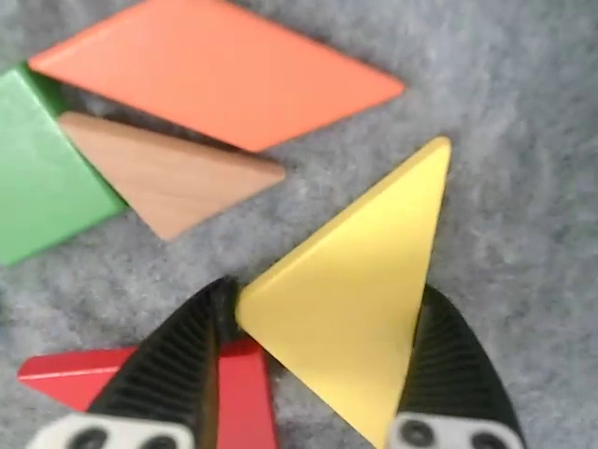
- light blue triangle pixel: not in the image
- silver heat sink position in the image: can't see any silver heat sink
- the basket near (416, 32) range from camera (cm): not found
